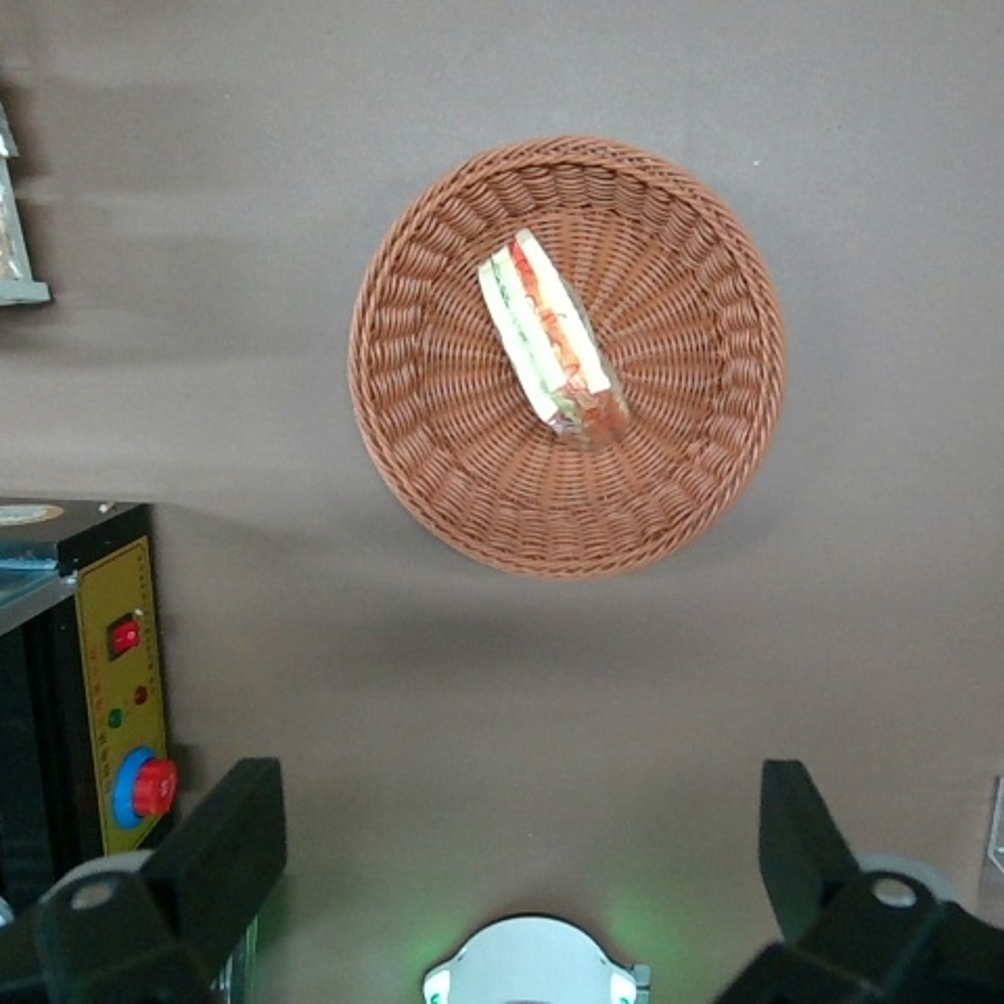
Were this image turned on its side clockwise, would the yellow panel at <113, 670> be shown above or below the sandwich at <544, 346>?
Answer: above
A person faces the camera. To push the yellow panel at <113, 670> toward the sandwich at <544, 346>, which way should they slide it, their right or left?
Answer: left
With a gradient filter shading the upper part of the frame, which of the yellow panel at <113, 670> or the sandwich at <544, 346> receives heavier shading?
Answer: the sandwich
